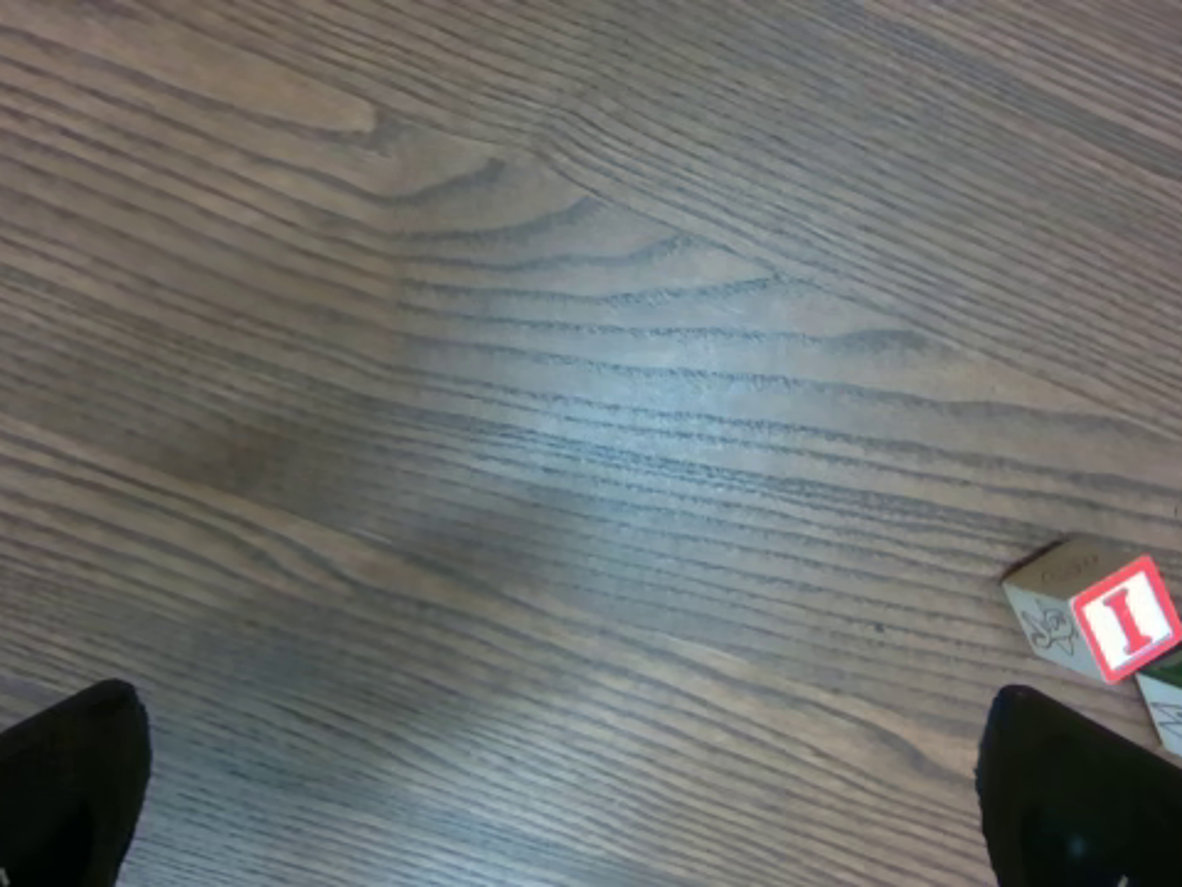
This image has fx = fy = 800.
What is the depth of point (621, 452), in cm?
24.9
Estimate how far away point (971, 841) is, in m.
0.267
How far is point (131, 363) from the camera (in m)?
0.230
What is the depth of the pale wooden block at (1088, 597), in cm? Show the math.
True span ≈ 4.3 cm
Endpoints: (1062, 544), (1127, 674)
Span in pixels = √((1127 - 1062)² + (674 - 544)²) = 145 px
Distance from the camera = focal length × true span / span in pixels = 800 × 4.3 / 145 = 23.7 cm
